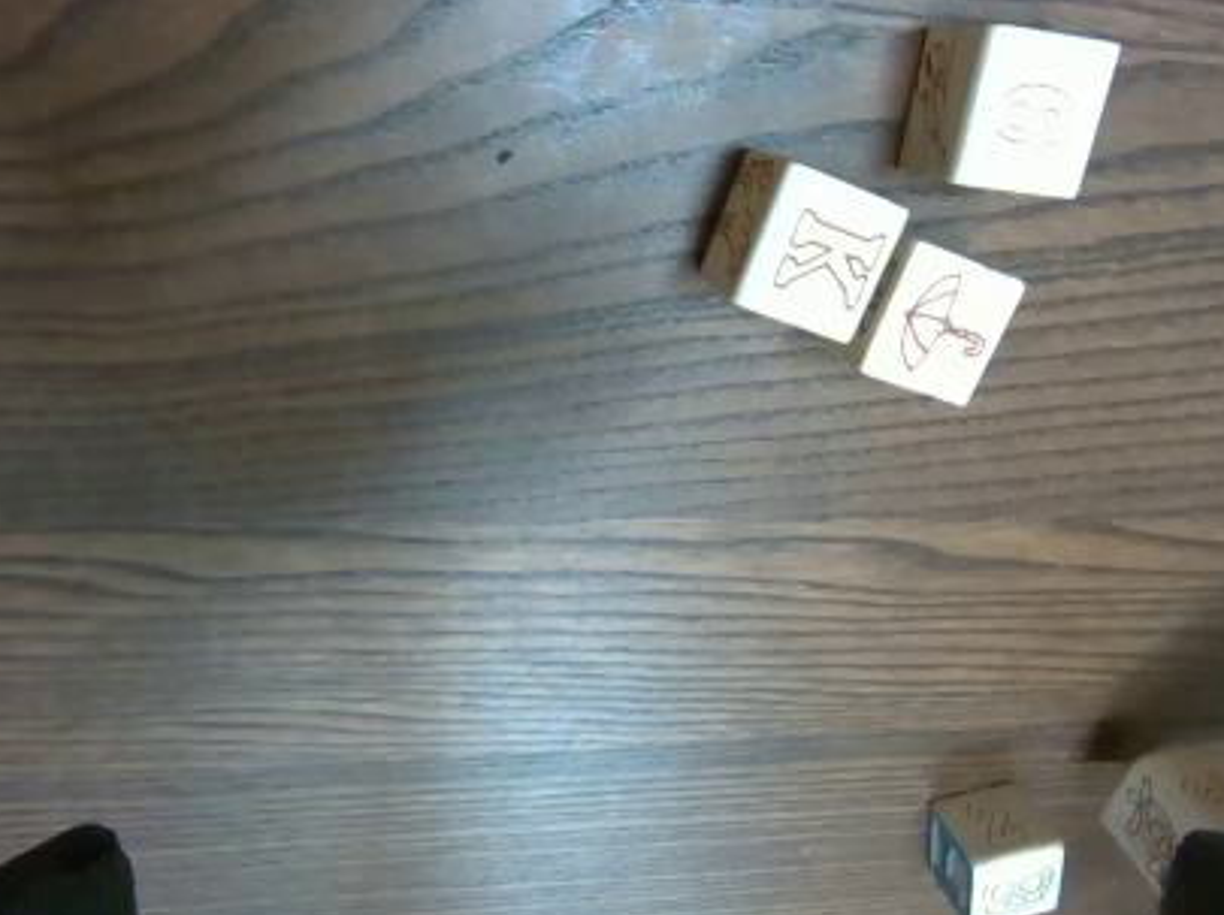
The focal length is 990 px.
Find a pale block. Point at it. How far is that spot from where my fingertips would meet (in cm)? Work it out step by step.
Where the fingertips would meet: at (624, 884), depth ~ 9.5 cm
Pale block: at (799, 252), depth ~ 20.0 cm
Ahead = object depth - fingertip depth = 20.0 - 9.5 = 10.5 cm
Right of the fingertips ~ 3.5 cm
Down from the fingertips ~ -9.2 cm
Total distance = sqrt(ahead**2 + right**2 + down**2) = sqrt(10.5**2 + 3.5**2 + (-9.2)**2) = 14.4 cm
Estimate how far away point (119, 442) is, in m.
0.219
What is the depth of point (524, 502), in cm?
24.5
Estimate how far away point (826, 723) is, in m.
0.297
